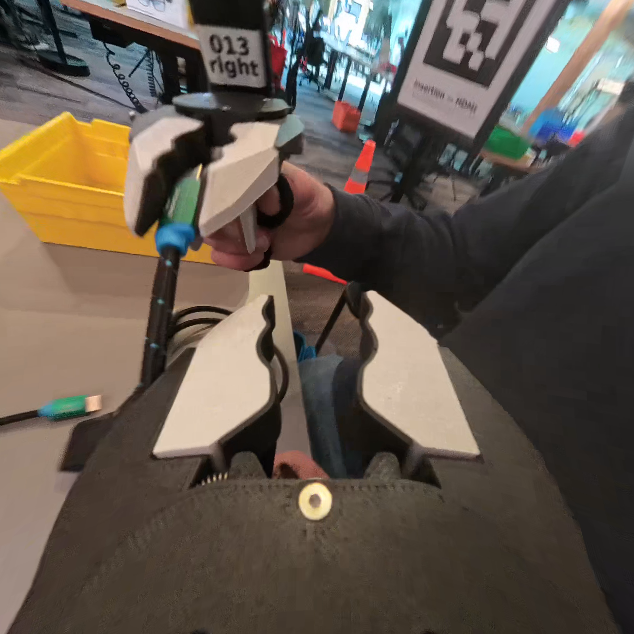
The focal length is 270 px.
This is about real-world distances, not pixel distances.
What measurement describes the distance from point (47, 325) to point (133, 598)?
38.3cm

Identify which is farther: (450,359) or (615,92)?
(615,92)

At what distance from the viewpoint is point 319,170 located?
273.9cm

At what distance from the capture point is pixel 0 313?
294 millimetres

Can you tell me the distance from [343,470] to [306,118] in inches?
184.57

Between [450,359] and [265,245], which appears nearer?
[450,359]

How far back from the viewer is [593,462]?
177 mm

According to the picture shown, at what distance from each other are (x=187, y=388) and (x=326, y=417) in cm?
30.9

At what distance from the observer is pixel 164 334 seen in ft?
0.296

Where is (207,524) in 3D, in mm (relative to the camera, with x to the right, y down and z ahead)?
(-19, 36, 46)

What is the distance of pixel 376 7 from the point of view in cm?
444.2

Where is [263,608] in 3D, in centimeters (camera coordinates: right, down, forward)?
(-0.8, 4.2, 3.8)

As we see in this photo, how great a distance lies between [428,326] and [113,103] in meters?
3.426

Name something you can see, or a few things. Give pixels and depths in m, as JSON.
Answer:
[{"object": "small flat black box", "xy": [80, 446], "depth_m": 0.223}]

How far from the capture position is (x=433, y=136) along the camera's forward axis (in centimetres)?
56.9

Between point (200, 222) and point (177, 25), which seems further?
point (177, 25)

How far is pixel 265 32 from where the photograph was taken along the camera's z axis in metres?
0.163

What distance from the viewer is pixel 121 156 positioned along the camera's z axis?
46.3 cm
